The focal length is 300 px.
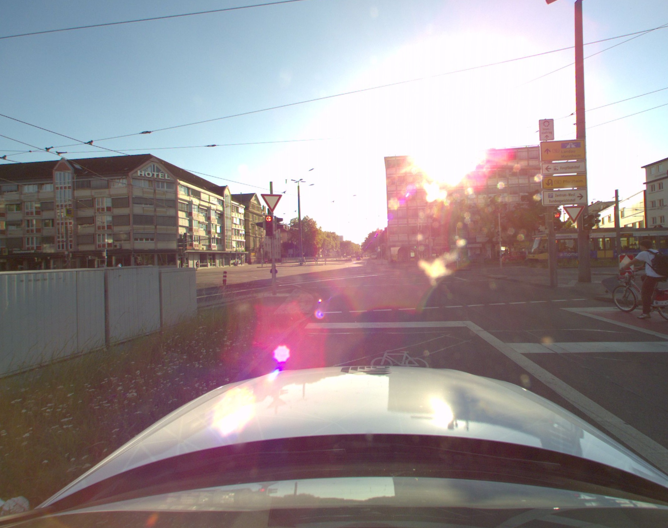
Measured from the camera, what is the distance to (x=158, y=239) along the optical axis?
54812 millimetres

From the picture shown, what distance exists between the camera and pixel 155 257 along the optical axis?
181ft

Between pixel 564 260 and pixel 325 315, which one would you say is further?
pixel 564 260

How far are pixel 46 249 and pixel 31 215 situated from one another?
6184mm

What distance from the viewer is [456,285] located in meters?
13.3

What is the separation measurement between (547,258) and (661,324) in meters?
25.7

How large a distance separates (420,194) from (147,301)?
53.2 meters

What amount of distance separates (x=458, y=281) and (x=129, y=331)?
14.3 m

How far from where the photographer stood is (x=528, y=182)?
161ft

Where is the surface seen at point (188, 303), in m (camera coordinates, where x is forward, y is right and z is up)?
(5.92, -2.68, -0.71)

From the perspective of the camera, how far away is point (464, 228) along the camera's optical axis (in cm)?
5148

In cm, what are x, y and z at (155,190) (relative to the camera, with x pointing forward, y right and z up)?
(5428, -3031, 1262)

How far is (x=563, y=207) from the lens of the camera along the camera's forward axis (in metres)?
11.9

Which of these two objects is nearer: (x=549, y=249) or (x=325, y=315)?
(x=325, y=315)

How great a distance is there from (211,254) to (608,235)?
67.8 meters

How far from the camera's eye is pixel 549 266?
21.9 meters

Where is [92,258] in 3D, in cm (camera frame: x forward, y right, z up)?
(5433, -3997, 109)

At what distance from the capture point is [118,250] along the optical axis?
53797 millimetres

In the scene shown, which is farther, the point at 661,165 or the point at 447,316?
the point at 661,165

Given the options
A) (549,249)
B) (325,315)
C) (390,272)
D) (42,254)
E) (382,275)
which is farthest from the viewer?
(42,254)

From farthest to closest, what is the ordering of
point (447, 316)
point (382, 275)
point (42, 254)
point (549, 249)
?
point (42, 254) → point (549, 249) → point (382, 275) → point (447, 316)

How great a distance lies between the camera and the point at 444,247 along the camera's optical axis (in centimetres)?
5090

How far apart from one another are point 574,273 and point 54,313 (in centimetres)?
2264
